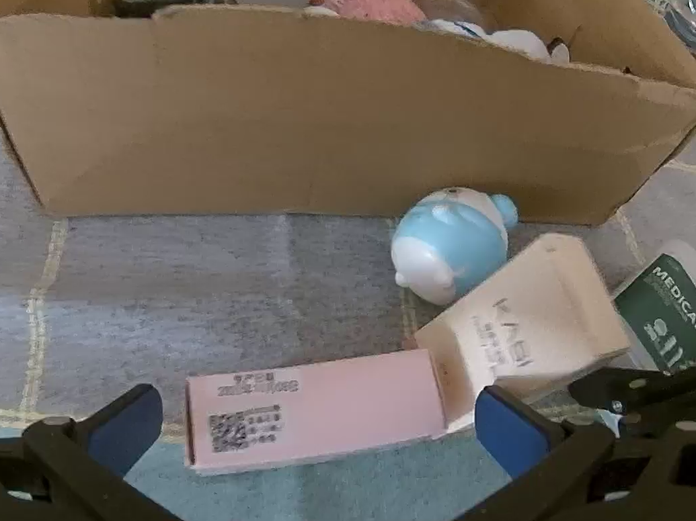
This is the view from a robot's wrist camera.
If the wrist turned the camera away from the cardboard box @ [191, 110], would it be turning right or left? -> right
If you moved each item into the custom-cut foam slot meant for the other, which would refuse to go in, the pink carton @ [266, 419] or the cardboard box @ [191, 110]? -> the cardboard box
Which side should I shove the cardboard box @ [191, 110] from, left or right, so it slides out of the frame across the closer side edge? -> right
